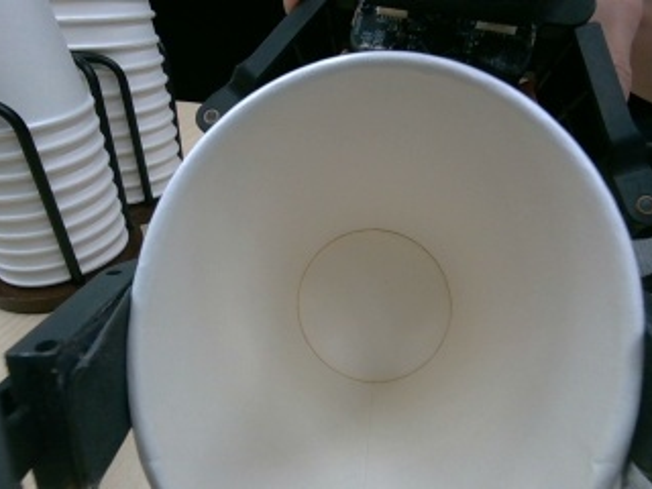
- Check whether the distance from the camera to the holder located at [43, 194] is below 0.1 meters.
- no
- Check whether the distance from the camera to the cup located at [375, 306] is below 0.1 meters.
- no
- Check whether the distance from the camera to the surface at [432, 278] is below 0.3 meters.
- yes
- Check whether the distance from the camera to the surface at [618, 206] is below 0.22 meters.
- yes
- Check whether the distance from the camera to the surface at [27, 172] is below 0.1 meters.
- no
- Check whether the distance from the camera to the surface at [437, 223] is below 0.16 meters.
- yes
